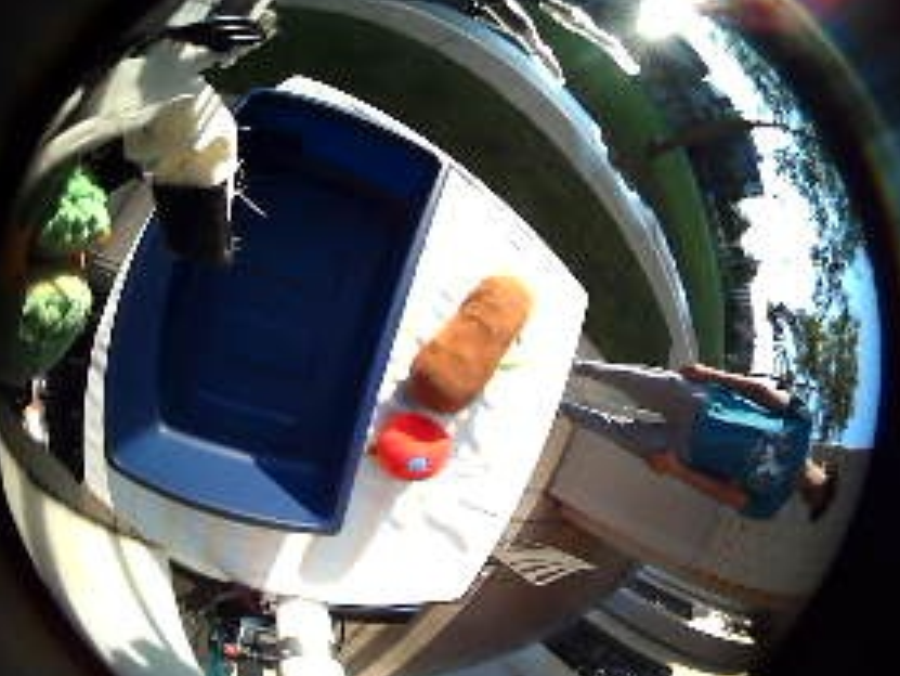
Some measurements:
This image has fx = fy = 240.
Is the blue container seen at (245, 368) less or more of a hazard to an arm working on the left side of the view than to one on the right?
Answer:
more
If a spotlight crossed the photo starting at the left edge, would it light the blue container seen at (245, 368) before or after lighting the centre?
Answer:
before
